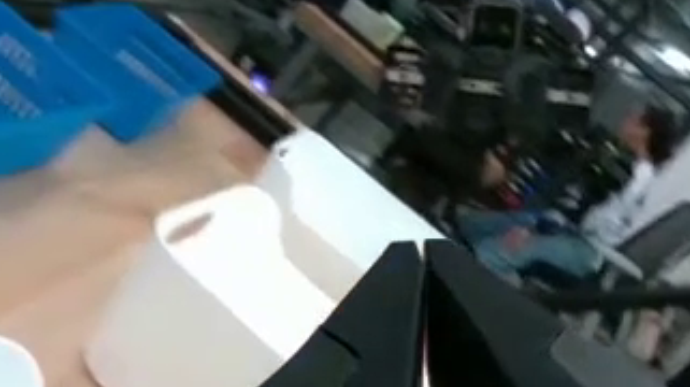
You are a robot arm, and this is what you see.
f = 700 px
distance from camera to the spot at (5, 310)? Measure in centimeters. Just the number.
=> 33.4
Please report how much more distance separates the camera from the spot at (211, 78) than from the spot at (566, 97). Measure in centimeters. Just the number.
=> 9.1
Say the depth of the spot at (93, 22). Measure in centimeters. Just the number.
=> 62.4
How far off is the spot at (93, 22) from the spot at (5, 310)? Measure in centimeters. Just the number.
=> 36.4
what is distance of the spot at (41, 69) to the camera
Measure in centimeters. Just the number.
=> 46.7
